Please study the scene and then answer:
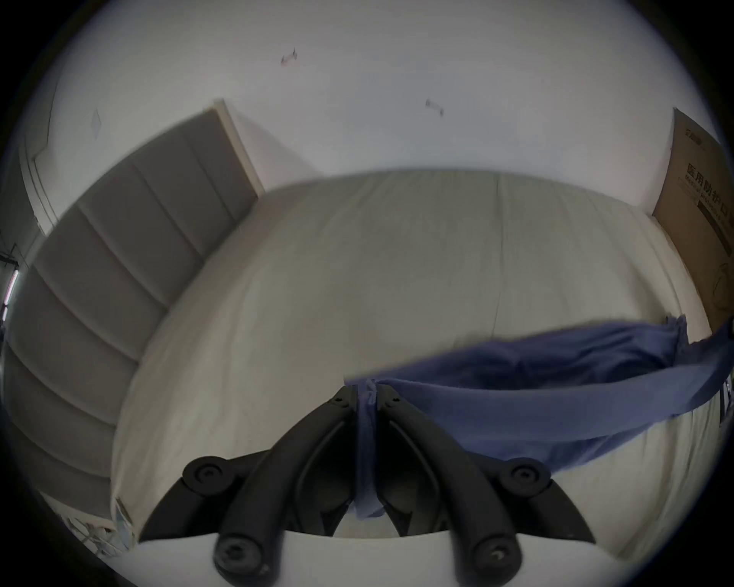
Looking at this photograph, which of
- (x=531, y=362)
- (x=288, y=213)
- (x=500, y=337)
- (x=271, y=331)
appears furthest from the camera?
(x=288, y=213)

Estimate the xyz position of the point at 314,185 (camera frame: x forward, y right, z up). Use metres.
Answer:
(0.535, -0.146, 0.296)

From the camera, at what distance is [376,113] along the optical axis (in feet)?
1.381

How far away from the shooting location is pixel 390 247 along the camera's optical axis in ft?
1.013

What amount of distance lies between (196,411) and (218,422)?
50mm

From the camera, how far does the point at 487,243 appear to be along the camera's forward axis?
0.278 meters

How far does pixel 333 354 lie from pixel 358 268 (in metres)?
0.125

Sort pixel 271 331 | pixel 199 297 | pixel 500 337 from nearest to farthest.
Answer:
pixel 500 337 → pixel 271 331 → pixel 199 297

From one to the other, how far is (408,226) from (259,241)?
303mm

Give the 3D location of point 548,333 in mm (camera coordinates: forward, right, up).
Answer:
(180, 195, -43)

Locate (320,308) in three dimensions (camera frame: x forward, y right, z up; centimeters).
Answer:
(26.6, -5.8, -1.7)

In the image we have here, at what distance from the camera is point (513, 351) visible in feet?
0.556

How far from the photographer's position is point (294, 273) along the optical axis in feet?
1.044

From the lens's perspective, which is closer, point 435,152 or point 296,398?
point 296,398

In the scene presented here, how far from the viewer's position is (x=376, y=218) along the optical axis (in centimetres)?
36.5

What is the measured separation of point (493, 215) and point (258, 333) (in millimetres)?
407

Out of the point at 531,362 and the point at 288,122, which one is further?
the point at 288,122

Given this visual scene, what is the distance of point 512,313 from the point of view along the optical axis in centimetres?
20.7

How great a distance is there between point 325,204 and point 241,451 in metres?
0.459

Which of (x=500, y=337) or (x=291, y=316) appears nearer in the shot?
(x=500, y=337)

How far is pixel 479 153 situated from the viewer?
437 mm

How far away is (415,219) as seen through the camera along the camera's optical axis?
341 mm

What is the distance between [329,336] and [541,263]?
0.979ft
